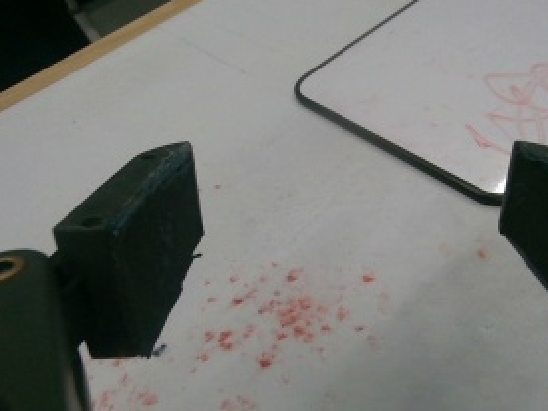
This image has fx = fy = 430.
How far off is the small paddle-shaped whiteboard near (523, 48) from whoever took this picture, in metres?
0.225 m.
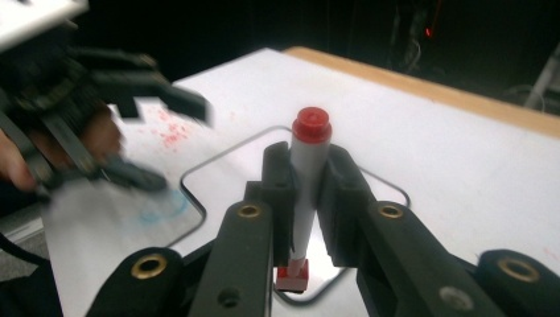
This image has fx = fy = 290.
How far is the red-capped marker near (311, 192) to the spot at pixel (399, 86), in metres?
0.471 m.
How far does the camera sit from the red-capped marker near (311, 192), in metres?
0.095 m.
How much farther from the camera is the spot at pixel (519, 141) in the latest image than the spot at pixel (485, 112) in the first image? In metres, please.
0.138 m.
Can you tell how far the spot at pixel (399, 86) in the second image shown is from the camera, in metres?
0.500 m.
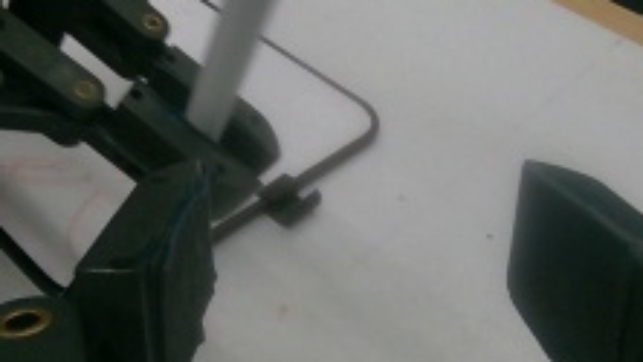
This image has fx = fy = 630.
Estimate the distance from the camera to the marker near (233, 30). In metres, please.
0.127 m.
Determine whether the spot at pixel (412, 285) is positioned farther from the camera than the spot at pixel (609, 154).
No.
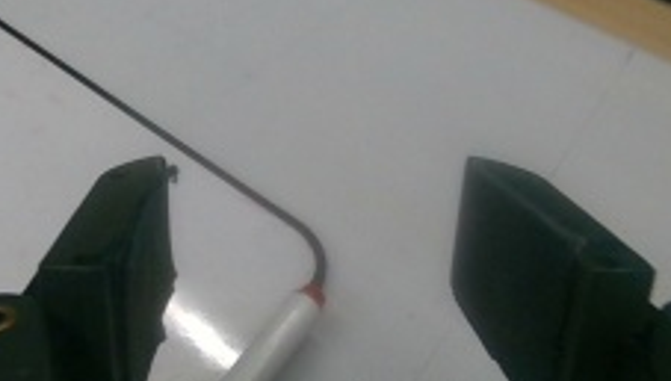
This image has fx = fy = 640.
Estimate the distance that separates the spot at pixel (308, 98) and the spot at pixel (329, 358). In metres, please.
0.115 m.
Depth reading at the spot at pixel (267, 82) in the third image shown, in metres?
0.289 m.
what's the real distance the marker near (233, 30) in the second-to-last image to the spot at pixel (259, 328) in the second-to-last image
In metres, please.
0.104 m.
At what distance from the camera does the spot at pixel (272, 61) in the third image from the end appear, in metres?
0.606 m.
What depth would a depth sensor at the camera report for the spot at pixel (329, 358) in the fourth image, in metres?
0.190 m.
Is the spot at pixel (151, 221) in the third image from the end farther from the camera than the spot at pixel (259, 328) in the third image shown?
Yes.
